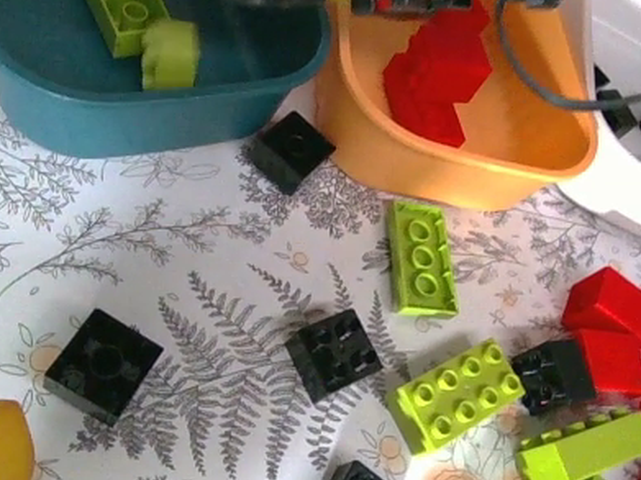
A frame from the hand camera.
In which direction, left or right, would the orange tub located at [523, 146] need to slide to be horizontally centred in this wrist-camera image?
Left
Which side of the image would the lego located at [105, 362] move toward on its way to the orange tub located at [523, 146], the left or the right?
Right
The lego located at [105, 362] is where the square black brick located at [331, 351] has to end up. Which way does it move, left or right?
Left
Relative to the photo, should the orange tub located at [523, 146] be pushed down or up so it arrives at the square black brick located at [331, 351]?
Down
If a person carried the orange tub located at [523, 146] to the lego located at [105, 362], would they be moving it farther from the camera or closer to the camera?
Closer
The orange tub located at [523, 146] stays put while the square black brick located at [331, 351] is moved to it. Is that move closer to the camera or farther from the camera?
Farther
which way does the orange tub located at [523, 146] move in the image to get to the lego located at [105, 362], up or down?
Down
